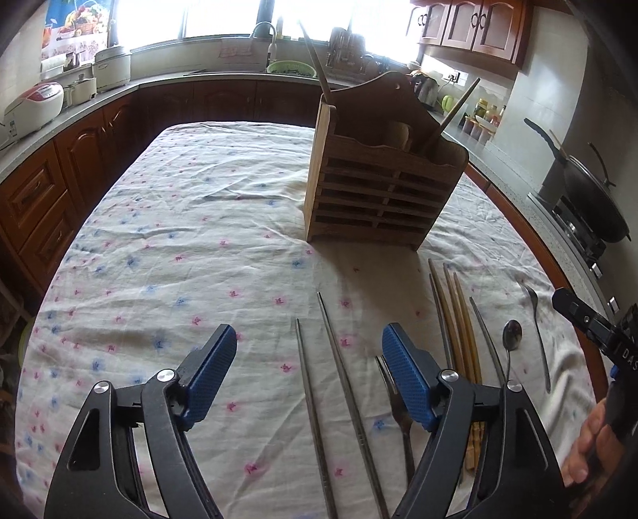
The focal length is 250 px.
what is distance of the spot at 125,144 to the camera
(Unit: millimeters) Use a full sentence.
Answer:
The estimated depth of the spot at 125,144 from the camera is 939 millimeters.
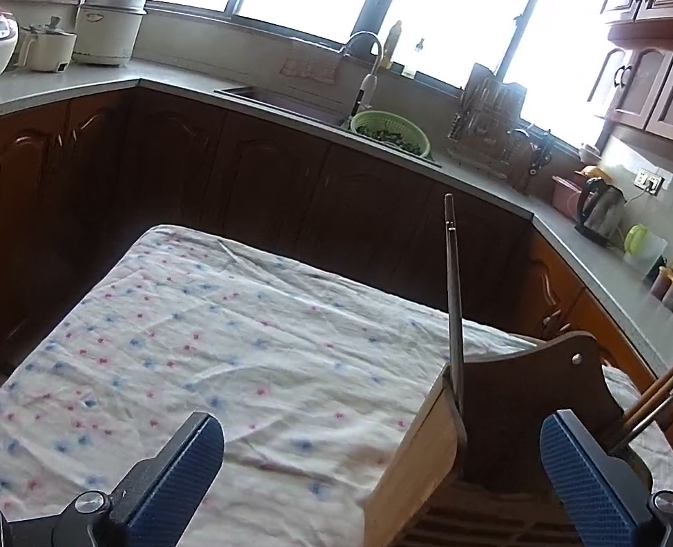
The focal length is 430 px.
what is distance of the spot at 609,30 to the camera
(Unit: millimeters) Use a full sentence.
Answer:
The estimated depth of the spot at 609,30 from the camera is 1373 millimeters.
